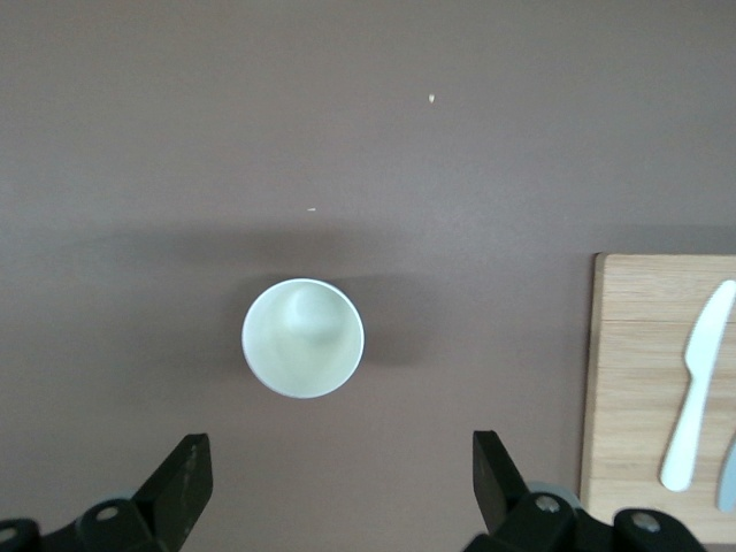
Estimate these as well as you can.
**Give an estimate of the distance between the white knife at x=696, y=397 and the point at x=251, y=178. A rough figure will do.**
39 cm

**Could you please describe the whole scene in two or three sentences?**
A white cup, seen from above, stands on a plain greyish-brown surface. To the right, a light wooden board is partly in view with a white knife on it and part of another pale object at the photo's edge. Two black gripper fingers reach in from the bottom.

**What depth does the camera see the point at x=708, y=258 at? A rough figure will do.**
34 cm

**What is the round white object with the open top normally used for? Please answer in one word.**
Drinking

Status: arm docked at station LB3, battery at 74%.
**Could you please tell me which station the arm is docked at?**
Station LB3

